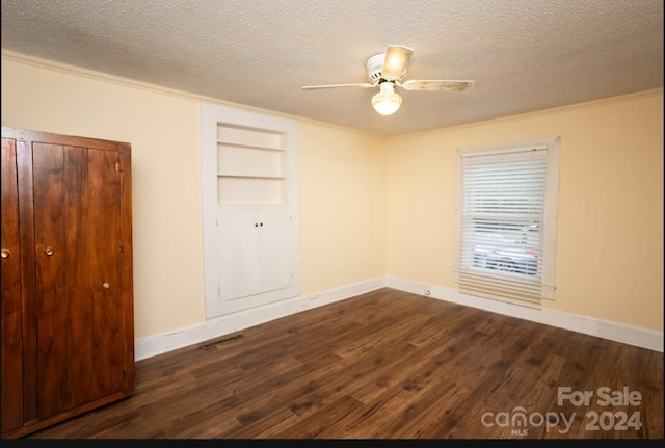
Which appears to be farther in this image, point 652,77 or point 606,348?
point 606,348

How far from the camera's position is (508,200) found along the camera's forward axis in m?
3.81

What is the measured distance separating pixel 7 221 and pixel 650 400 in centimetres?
408

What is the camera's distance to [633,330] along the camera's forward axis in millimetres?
3023

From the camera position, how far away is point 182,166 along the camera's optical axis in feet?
9.98

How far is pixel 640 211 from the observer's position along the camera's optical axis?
103 inches

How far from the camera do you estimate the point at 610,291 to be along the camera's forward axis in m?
3.10

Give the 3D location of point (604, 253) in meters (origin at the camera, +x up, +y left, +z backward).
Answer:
(-0.27, -2.51, -3.09)

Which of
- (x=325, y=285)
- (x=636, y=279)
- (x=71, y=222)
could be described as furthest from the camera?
(x=325, y=285)

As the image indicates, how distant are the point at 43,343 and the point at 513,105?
4.19 metres

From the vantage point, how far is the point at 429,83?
2.21m

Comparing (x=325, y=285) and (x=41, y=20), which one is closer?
(x=41, y=20)

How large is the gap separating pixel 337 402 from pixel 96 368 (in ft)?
5.15

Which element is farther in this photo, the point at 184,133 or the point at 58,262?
the point at 184,133

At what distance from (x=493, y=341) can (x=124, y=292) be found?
3.12m

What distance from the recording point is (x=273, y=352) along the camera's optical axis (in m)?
2.93

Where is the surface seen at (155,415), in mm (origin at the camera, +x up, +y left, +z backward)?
(-1209, 1120, -2115)

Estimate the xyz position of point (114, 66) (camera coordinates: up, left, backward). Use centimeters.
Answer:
(116, 159, -245)

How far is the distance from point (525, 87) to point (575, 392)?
2.38 m

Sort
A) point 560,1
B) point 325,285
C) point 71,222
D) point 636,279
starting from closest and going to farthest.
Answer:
point 560,1 → point 71,222 → point 636,279 → point 325,285

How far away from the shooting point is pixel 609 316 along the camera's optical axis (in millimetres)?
3154

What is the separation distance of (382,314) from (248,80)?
2800mm

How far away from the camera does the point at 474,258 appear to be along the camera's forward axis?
4148 millimetres
